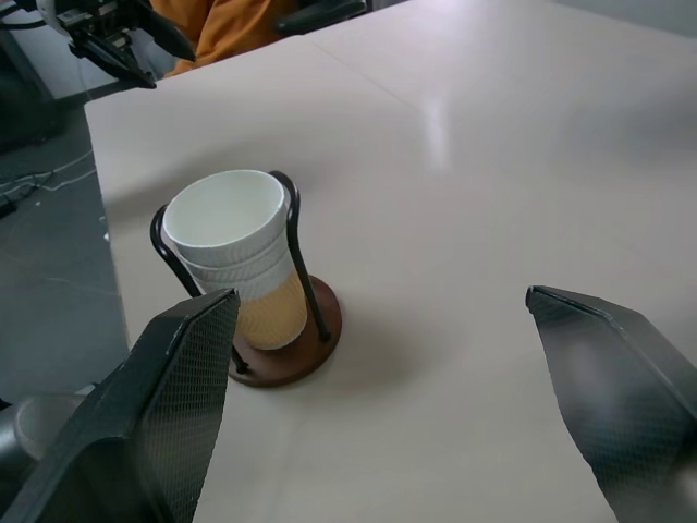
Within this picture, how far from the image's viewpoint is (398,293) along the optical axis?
340 mm

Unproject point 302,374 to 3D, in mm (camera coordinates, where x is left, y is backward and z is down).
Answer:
(29, -300, 78)

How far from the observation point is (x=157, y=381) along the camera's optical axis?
0.063 m

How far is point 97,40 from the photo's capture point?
1.185ft

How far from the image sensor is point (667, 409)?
61mm

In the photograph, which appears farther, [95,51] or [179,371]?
[95,51]

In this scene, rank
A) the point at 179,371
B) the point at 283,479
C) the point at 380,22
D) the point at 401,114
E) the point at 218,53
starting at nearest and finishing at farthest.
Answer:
the point at 179,371 < the point at 283,479 < the point at 401,114 < the point at 380,22 < the point at 218,53

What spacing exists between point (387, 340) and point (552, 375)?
223mm

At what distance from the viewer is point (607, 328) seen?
0.073 meters

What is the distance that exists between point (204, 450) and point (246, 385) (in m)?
0.237

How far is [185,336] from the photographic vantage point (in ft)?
0.238

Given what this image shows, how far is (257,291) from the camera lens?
0.260 metres

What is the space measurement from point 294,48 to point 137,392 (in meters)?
0.814

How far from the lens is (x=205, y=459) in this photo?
0.077m

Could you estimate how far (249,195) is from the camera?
0.842 feet

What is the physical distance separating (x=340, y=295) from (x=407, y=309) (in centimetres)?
5.5

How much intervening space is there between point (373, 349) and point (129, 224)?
0.314 meters

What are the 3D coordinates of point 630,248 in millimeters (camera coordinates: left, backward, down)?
(-229, -339, -11)

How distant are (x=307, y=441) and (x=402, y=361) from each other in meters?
0.083

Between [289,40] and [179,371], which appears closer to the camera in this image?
[179,371]

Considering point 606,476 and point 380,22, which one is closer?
point 606,476

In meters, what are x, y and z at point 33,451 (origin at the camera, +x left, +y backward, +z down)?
(0.312, -0.426, 0.190)

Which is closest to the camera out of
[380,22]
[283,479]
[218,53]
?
[283,479]
